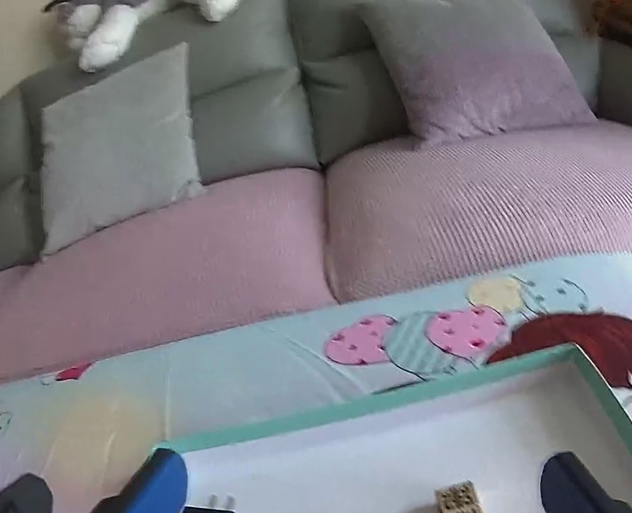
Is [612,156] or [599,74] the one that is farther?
[599,74]

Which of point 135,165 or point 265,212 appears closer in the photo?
point 265,212

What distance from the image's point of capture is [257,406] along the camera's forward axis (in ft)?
0.996

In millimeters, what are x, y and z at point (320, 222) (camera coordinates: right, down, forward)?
(7, -54, 669)

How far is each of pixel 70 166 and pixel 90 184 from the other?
8.3 centimetres

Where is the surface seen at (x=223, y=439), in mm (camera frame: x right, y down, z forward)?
(-62, 115, 251)

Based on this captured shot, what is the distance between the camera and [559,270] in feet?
1.155

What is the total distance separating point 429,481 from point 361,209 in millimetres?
434

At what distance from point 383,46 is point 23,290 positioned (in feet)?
2.847

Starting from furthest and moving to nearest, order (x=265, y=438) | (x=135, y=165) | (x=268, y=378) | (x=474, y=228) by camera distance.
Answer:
(x=135, y=165)
(x=474, y=228)
(x=268, y=378)
(x=265, y=438)

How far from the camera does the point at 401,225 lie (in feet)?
1.682

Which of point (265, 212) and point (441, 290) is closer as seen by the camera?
point (441, 290)

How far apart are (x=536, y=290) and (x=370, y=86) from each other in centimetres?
66.7

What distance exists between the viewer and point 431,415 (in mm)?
246

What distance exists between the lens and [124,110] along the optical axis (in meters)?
0.827

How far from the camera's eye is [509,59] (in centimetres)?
73.1

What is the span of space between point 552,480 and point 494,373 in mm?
164

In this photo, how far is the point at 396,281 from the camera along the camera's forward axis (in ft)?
1.458

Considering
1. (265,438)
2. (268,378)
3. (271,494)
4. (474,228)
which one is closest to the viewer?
(271,494)

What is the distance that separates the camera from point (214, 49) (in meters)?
0.914

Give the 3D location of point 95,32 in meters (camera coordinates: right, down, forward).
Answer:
(-0.561, -0.589, 0.866)

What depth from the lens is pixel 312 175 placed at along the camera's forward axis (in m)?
0.885

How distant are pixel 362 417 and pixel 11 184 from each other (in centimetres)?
123.1
